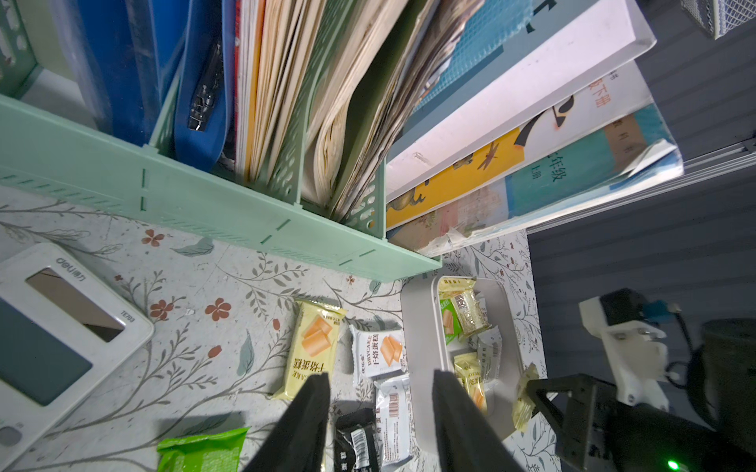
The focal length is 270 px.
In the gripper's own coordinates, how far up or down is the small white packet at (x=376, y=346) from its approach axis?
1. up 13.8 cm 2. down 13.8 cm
2.
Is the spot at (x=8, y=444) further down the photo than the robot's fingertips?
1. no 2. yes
2.
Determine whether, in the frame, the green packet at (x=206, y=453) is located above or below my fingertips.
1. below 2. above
1.
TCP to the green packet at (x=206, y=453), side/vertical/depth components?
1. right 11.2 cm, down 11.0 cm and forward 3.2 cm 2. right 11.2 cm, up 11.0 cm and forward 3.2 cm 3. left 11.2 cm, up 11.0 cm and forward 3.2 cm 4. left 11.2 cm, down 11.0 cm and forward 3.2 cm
4.
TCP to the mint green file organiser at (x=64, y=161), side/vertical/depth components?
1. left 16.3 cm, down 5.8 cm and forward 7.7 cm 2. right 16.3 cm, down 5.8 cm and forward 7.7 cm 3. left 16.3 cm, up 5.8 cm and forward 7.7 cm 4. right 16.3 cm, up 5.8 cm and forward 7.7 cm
3.
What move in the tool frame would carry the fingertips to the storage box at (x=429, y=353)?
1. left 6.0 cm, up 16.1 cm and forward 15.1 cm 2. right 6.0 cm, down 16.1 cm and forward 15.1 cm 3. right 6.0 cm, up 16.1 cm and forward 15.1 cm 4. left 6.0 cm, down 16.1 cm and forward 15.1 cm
2.
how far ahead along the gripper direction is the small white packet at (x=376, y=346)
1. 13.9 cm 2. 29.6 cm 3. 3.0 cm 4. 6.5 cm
1.
